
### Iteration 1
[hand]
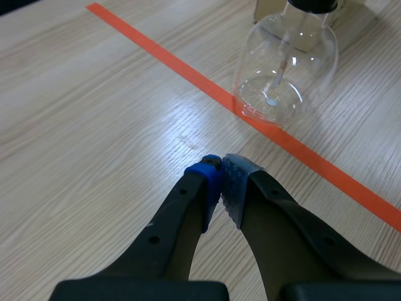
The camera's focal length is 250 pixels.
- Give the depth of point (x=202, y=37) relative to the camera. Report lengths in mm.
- It's about 343 millimeters away.
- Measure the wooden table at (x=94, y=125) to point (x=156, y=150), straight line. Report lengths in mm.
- They're about 76 millimeters apart.
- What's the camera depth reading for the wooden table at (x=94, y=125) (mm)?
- It's 266 millimeters away.
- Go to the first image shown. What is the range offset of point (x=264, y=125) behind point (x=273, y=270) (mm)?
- That's about 185 millimeters.

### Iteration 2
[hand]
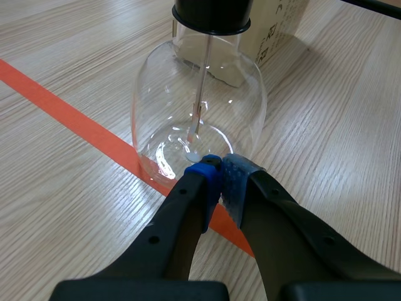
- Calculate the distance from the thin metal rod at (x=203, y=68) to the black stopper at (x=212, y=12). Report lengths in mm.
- They're about 28 millimeters apart.
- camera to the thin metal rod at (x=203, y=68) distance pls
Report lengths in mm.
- 128 millimeters or so.

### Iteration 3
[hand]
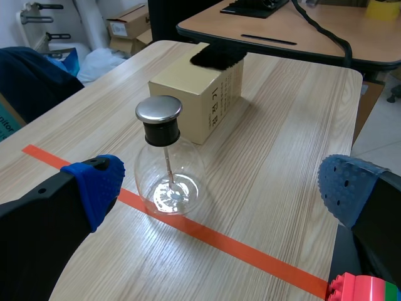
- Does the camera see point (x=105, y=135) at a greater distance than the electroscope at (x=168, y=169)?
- yes

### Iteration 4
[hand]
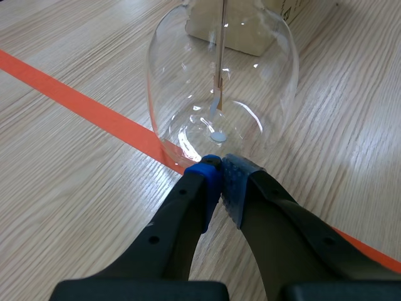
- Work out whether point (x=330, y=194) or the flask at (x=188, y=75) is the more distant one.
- My answer is the flask at (x=188, y=75).
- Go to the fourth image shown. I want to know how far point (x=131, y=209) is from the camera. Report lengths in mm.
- 164 millimeters.
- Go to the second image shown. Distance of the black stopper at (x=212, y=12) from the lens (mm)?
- 107 millimeters.
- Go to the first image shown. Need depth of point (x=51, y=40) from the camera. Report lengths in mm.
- The camera is 330 millimeters from point (x=51, y=40).
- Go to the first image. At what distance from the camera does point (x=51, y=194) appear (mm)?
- About 227 millimeters.
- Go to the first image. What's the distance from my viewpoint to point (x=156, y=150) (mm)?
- Maybe 253 millimeters.
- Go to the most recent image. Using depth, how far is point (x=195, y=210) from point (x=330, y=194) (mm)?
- Roughly 109 millimeters in a straight line.
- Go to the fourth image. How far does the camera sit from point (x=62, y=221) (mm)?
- Its depth is about 161 millimeters.
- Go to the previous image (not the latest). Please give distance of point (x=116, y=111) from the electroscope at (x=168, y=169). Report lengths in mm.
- Around 289 millimeters.
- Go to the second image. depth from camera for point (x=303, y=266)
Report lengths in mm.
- It's roughly 78 millimeters from the lens.
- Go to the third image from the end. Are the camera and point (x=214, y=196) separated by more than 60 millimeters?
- yes
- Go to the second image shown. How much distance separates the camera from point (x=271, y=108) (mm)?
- Depth: 262 millimeters.
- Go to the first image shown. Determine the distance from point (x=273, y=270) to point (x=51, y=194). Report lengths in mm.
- ~217 millimeters
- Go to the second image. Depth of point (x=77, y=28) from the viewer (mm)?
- That's 315 millimeters.
